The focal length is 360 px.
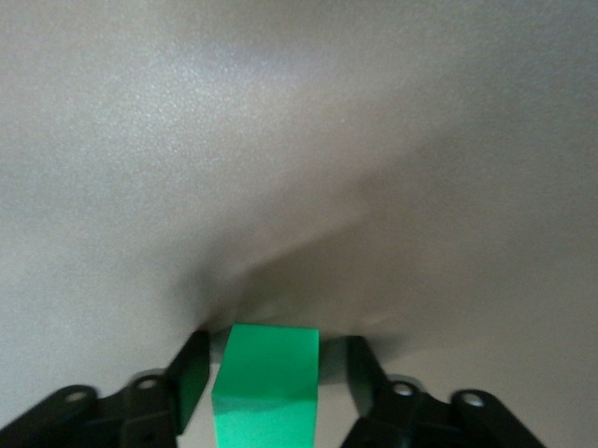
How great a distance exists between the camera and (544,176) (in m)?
0.112

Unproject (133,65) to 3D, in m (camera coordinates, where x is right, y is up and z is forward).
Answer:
(-0.050, 0.048, 0.106)

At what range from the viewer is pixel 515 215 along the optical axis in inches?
4.63

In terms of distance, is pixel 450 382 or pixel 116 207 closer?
pixel 116 207

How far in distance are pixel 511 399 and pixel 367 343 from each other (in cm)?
6.7

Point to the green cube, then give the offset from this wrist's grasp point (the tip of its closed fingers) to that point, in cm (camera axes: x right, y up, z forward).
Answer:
[268,383], offset (-0.1, 0.8, -3.9)

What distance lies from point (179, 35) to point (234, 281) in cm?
8.3

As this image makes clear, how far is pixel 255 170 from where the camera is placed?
11.7 centimetres

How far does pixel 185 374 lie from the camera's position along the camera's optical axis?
0.411ft

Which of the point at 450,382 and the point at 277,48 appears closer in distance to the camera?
the point at 277,48

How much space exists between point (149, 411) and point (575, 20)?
150 millimetres

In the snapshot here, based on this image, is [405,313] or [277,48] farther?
[405,313]

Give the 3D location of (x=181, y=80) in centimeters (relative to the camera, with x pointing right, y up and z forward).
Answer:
(-3.6, 4.4, 10.7)

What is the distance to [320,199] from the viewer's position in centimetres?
12.0

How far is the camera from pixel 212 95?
10.8 centimetres

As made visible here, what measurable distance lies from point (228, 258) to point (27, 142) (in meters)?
0.076

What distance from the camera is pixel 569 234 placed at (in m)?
0.119

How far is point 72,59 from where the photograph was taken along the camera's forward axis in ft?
0.349
